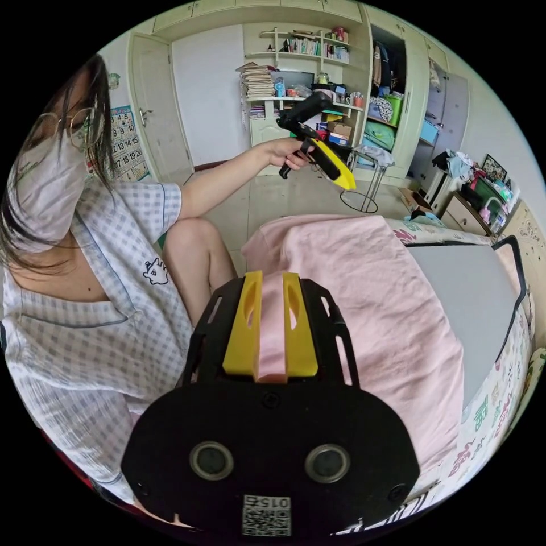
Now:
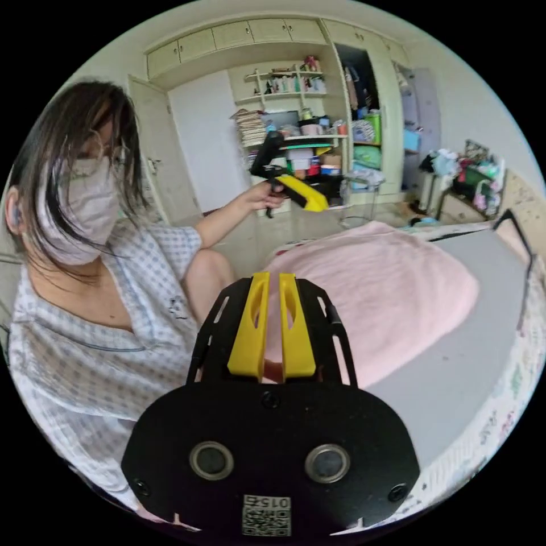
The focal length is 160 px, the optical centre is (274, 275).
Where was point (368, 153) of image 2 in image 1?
[381, 132]
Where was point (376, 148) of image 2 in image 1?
[390, 129]
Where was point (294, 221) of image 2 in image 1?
[292, 184]
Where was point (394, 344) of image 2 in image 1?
[369, 366]
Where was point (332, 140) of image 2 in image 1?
[345, 109]
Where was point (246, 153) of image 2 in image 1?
[248, 107]
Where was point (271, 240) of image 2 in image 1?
[263, 204]
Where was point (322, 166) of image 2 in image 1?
[330, 134]
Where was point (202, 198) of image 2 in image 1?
[194, 151]
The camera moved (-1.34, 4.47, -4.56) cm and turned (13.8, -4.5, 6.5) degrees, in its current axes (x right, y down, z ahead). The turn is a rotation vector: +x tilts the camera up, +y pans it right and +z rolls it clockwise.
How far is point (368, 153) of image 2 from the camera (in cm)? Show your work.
Match in image 1: (381, 132)
Lens distortion: too large to triangulate
Depth ≈ 148.6 cm
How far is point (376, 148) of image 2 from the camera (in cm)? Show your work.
Match in image 1: (390, 129)
Lens distortion: too large to triangulate
Depth ≈ 142.7 cm
